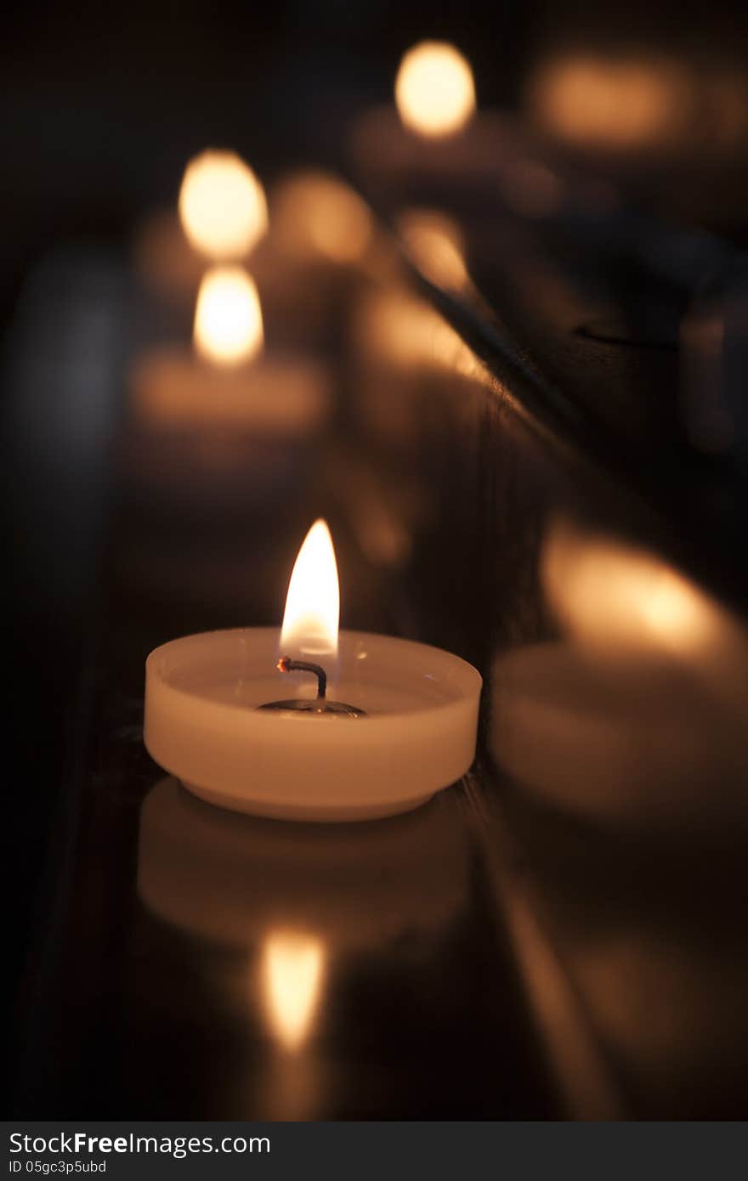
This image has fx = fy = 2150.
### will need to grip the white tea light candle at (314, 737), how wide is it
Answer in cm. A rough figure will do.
4

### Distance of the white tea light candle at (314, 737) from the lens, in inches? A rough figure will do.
10

